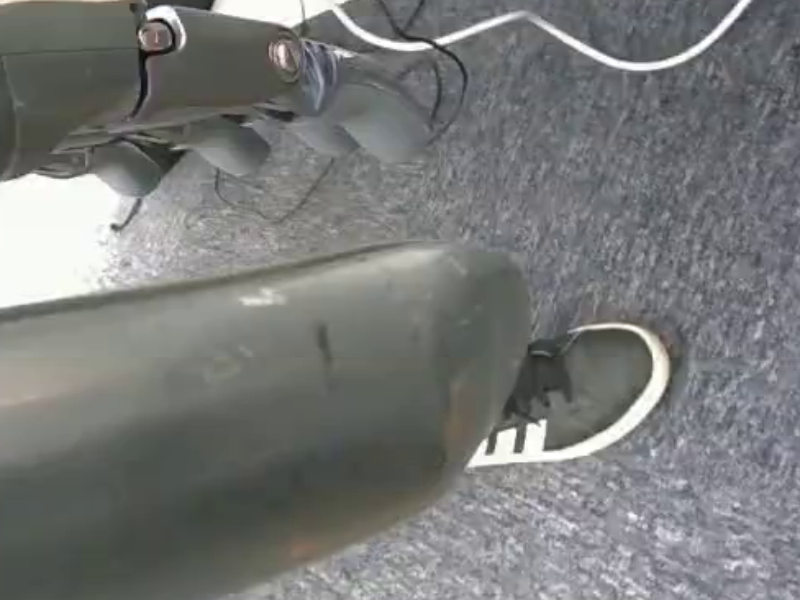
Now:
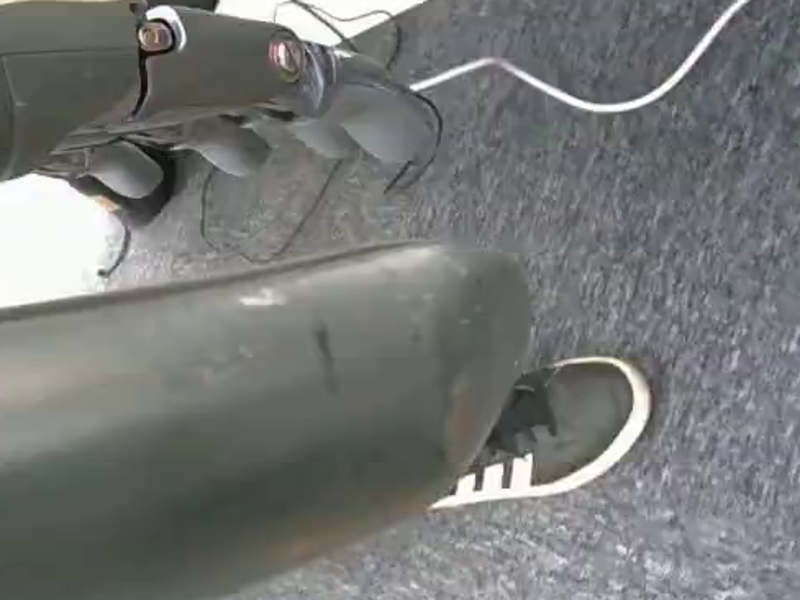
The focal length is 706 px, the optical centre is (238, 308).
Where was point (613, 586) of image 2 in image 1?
[622, 552]
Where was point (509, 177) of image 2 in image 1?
[533, 137]
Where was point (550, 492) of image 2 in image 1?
[562, 458]
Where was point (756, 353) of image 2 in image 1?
[781, 323]
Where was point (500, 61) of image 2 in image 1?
[530, 15]
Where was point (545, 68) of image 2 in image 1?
[576, 22]
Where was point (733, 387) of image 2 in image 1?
[755, 358]
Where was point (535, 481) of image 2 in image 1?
[547, 446]
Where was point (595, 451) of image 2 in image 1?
[611, 418]
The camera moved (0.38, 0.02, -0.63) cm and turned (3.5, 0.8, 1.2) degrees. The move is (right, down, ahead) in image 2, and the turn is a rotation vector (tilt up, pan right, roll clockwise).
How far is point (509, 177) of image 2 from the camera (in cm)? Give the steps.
Same point in image 1: (533, 137)
Lens distortion: small
Corrected for the turn = (533, 137) rotated by (-3.5, -0.8, -1.2) degrees = (515, 177)
Shift in x = 515 - 509 = 6 px, too small to triangulate
Depth by eye ≈ 70.9 cm
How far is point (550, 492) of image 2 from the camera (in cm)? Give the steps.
Same point in image 1: (562, 458)
Lens distortion: small
Corrected for the turn = (562, 458) rotated by (-3.5, -0.8, -1.2) degrees = (558, 496)
Shift in x = 558 - 550 = 8 px, too small to triangulate
Depth by eye ≈ 57.0 cm
